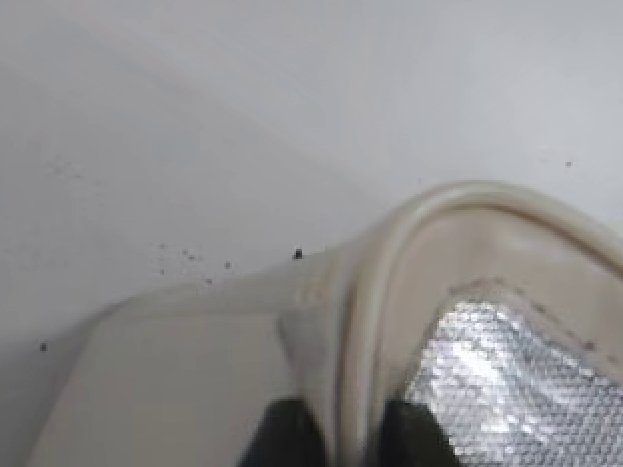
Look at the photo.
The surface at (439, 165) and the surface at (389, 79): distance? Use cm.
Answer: I get 2.9 centimetres.
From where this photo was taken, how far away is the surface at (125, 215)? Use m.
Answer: That's 0.249 metres.
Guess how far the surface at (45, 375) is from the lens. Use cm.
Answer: I'd estimate 23.7 centimetres.
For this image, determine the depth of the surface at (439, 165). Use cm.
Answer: It's about 28.4 centimetres away.
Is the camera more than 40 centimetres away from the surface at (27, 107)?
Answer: no
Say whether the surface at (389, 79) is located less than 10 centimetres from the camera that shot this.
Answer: no
